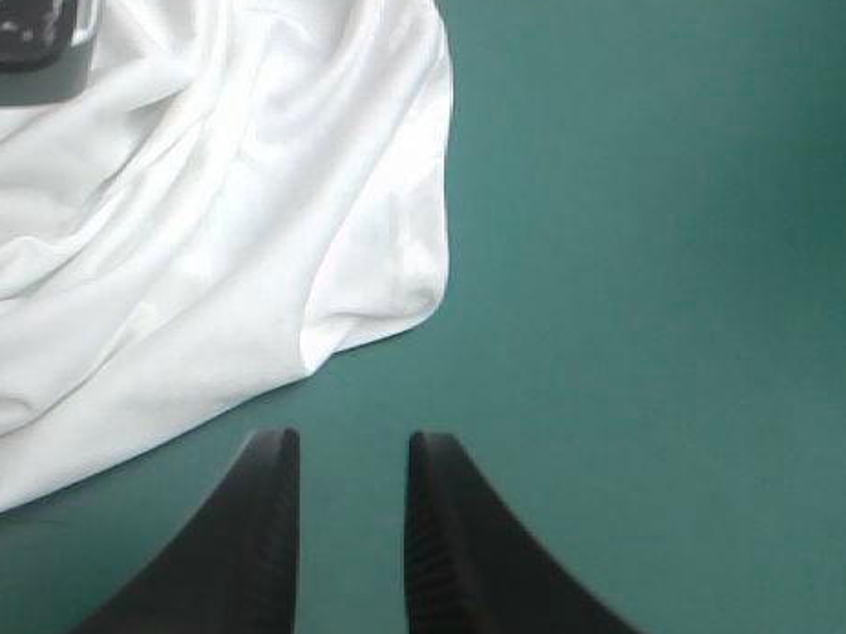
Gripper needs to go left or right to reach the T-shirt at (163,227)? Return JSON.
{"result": "left"}

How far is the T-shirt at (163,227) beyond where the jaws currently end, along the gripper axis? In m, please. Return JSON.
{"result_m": 0.217}

